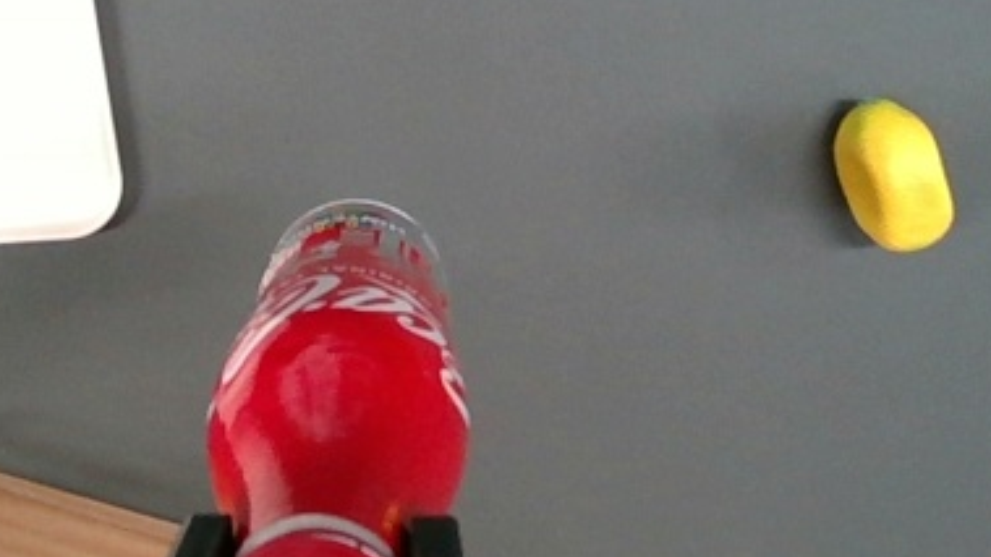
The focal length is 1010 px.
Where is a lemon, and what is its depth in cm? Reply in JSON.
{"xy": [895, 176], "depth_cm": 51.1}
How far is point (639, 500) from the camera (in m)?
0.632
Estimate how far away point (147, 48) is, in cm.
53.1
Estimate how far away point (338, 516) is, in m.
0.140
